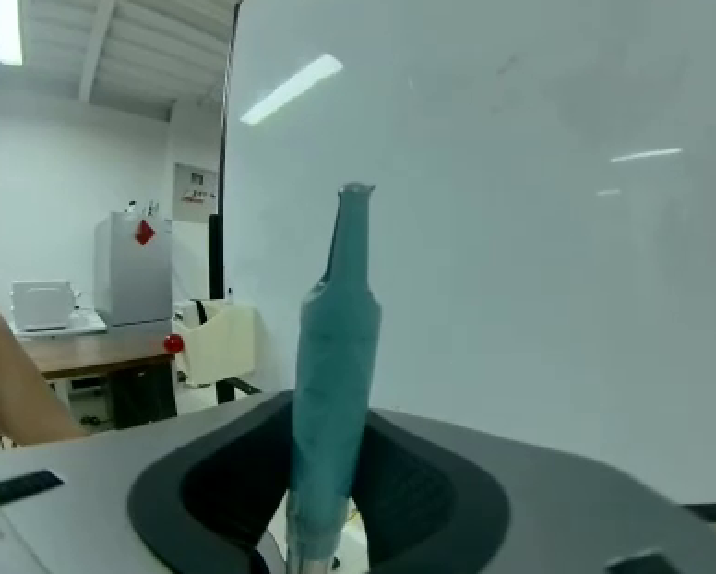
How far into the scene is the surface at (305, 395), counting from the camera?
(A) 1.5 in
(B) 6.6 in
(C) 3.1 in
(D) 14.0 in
C
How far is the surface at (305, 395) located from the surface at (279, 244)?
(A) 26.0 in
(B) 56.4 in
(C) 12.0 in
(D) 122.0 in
C
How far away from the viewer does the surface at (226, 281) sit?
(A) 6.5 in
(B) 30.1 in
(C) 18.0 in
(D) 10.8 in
C
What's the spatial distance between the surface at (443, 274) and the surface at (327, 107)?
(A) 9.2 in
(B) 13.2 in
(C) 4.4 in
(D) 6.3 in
A
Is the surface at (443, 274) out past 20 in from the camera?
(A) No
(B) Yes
A
